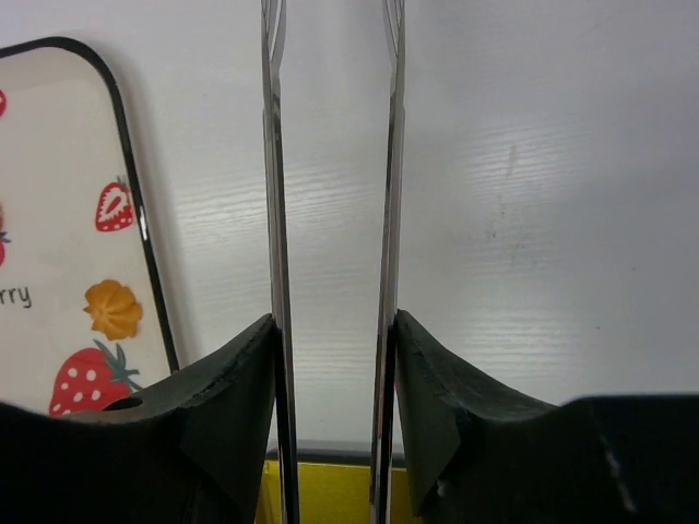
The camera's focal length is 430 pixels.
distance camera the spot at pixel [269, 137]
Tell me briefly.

Approximately 0.261 m.

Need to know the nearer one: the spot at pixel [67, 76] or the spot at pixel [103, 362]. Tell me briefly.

Closer: the spot at pixel [67, 76]

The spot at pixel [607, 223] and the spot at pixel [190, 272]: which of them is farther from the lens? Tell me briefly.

The spot at pixel [190, 272], it's more distant.

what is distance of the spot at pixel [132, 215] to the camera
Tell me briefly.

Maybe 0.288 m.

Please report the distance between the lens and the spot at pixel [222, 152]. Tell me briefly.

0.269 m.

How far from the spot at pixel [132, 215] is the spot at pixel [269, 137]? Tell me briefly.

0.110 m or so.

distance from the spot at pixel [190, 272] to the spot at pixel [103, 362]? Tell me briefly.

Looks like 0.106 m.

